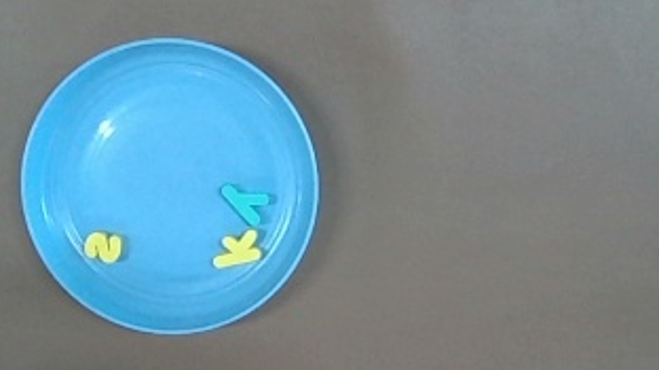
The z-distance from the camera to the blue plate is twenty-two inches.
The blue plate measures eight inches across.
